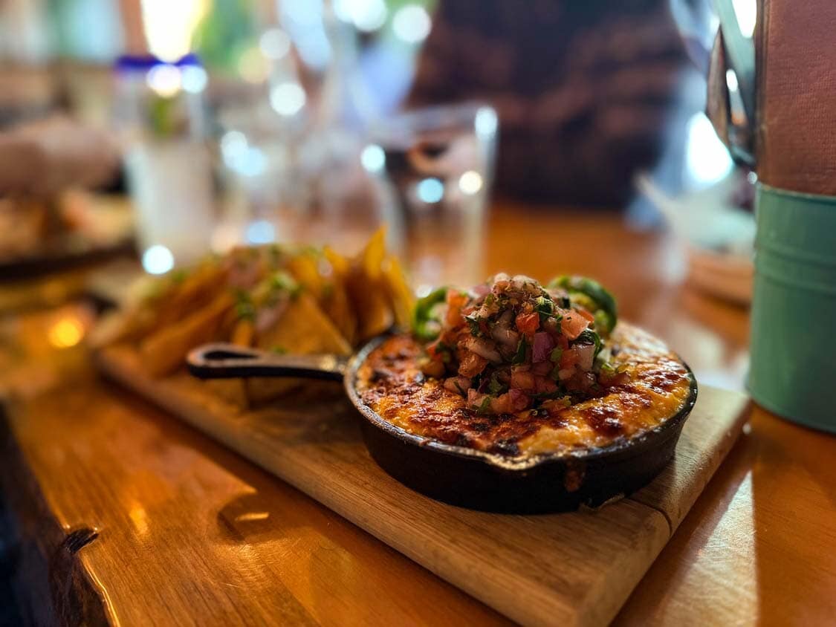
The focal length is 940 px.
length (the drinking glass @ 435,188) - 13.2 cm
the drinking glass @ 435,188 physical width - 8.4 cm
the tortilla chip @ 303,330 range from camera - 50.4 cm
